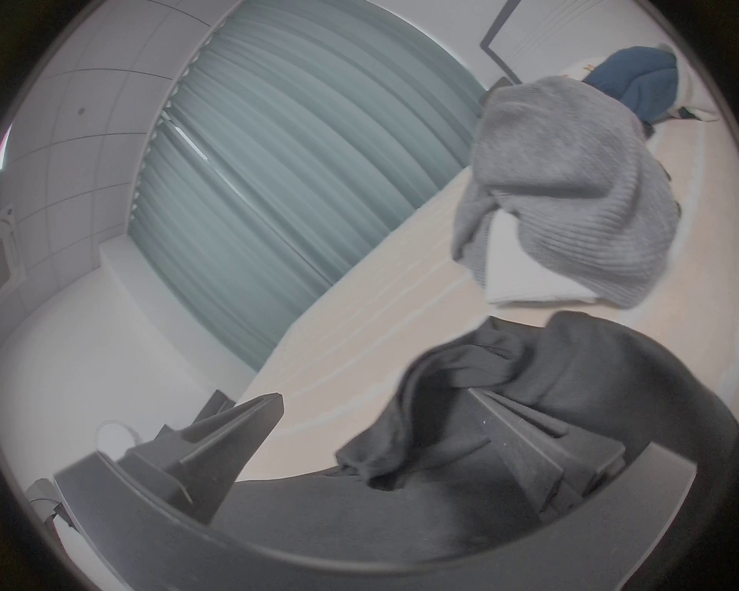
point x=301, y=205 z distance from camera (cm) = 122.3
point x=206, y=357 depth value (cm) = 178.4
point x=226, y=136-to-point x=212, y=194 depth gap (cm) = 21.2
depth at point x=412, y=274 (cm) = 33.2
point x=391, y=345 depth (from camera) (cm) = 22.1
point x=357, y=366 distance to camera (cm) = 24.2
